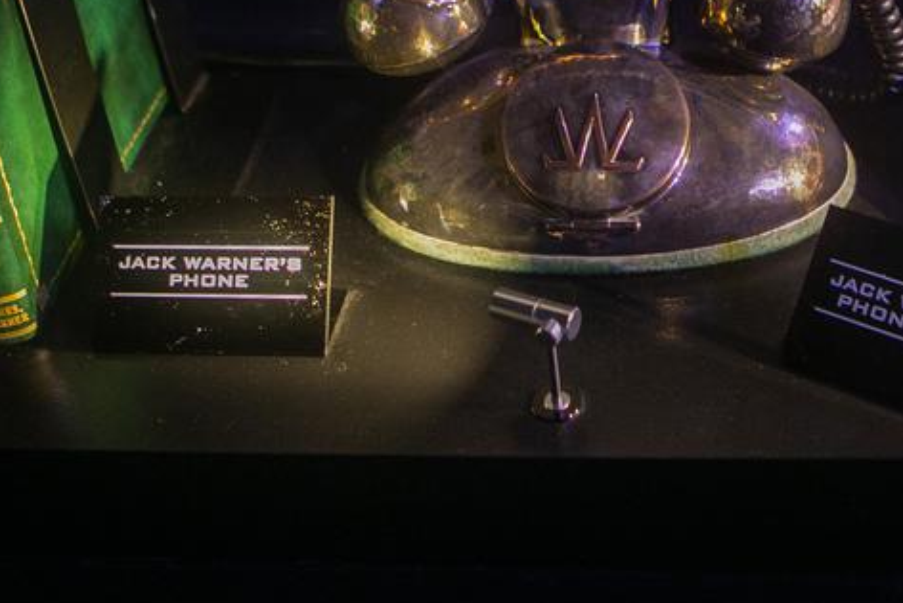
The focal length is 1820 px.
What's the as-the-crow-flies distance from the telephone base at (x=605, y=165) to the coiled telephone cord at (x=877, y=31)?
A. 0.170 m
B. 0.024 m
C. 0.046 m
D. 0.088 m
A

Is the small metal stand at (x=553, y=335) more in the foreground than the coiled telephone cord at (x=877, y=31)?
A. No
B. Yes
B

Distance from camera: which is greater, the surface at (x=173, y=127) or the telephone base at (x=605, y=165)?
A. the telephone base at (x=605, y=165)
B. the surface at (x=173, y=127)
B

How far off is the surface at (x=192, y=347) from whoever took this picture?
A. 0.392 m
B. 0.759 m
B

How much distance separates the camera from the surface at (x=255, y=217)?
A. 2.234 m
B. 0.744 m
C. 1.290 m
B

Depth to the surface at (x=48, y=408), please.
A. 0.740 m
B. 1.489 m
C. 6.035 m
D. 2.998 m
A

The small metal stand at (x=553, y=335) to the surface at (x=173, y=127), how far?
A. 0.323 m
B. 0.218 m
A

